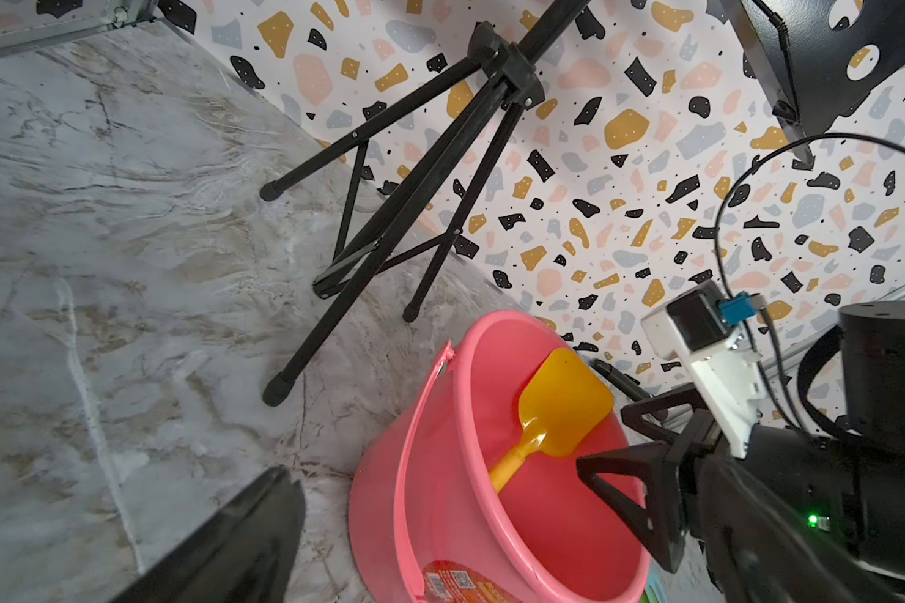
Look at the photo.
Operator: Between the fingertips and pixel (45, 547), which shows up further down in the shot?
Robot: pixel (45, 547)
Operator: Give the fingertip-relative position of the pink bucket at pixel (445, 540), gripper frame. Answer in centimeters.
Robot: left 3.4, then down 17.1, then forward 8.7
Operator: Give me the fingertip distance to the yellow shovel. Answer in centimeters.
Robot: 30.9
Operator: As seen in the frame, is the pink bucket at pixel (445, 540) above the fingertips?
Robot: no
